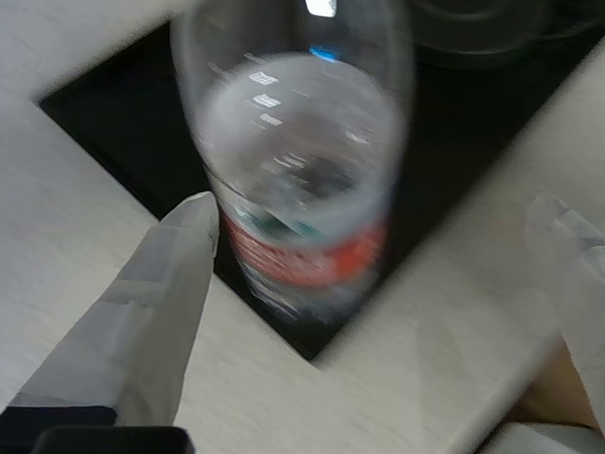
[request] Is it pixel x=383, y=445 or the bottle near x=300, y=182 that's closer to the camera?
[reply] The bottle near x=300, y=182.
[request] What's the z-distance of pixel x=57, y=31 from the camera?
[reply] 405 mm.
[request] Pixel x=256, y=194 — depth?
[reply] 158 mm.
